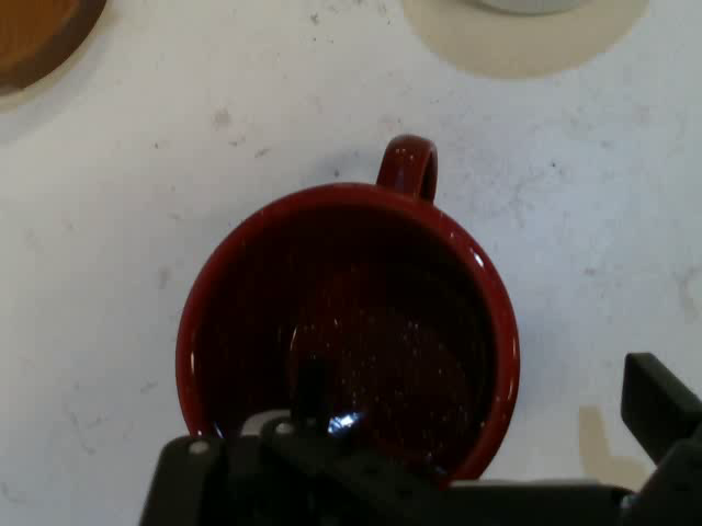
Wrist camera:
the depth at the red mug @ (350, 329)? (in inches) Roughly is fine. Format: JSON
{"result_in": 11}
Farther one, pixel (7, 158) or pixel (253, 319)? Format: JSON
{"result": "pixel (7, 158)"}
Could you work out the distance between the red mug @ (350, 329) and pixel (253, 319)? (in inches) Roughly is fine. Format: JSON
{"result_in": 2}
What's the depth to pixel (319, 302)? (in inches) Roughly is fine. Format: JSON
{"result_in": 11}
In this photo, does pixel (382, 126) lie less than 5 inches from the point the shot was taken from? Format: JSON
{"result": false}
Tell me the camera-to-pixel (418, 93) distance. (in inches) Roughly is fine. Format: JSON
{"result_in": 11}
